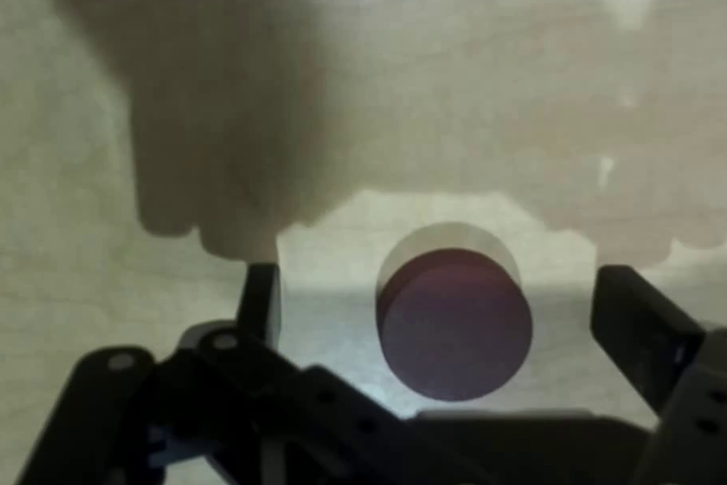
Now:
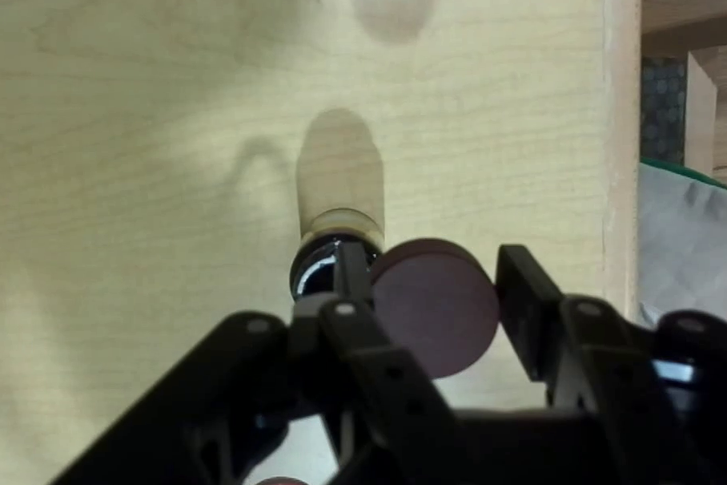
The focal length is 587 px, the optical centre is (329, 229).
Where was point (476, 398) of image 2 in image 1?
out of view
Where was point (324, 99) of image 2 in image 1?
hidden
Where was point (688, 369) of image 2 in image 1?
on the gripper
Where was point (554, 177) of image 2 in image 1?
hidden
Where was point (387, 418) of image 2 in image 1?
on the gripper
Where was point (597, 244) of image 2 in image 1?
out of view
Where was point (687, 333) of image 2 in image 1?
on the gripper
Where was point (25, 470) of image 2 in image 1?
out of view
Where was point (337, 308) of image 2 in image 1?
on the gripper
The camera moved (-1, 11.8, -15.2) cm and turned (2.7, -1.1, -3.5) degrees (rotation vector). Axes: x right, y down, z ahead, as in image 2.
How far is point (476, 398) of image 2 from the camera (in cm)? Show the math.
In image 1: out of view, so can't triangulate
Depth by eye ≈ 35.2 cm
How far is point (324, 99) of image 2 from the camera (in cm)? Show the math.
In image 1: hidden, so can't triangulate
Depth by eye ≈ 31.7 cm
